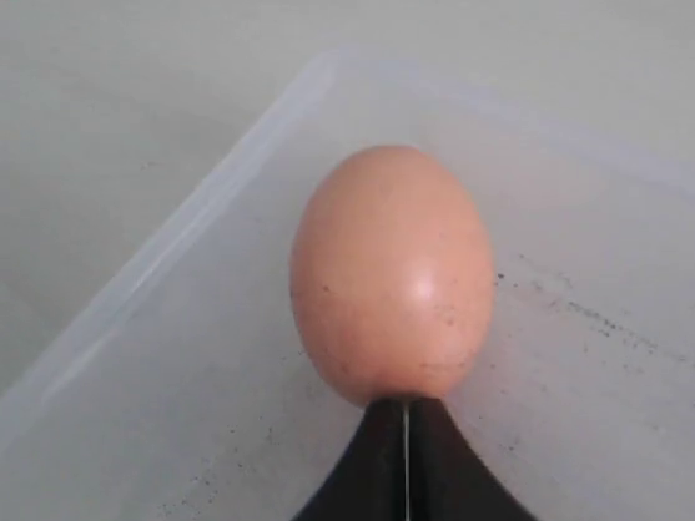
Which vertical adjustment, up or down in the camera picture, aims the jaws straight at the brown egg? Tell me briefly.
Should be up.
